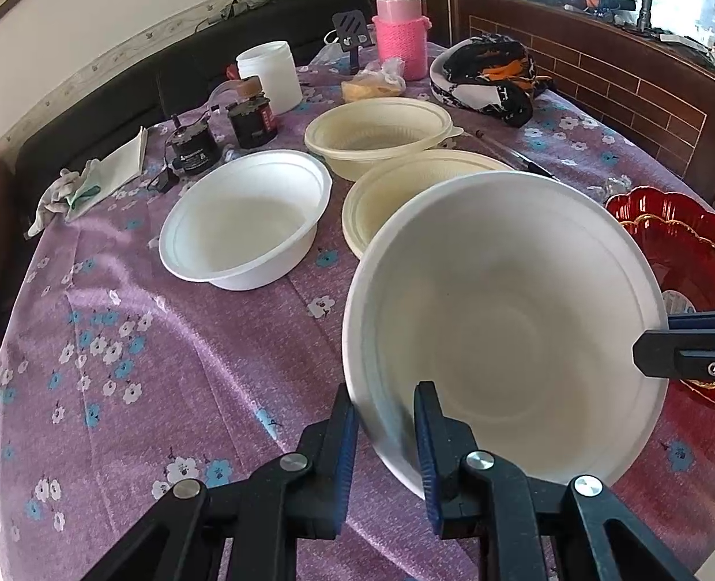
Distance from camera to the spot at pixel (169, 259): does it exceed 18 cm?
yes

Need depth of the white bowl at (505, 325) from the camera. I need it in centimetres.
15.1 cm

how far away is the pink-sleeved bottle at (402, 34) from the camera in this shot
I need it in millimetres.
432 mm

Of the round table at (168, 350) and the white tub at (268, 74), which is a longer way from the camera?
the white tub

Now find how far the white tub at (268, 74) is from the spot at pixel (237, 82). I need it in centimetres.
6.0 cm

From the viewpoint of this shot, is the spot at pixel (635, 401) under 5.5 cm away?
no

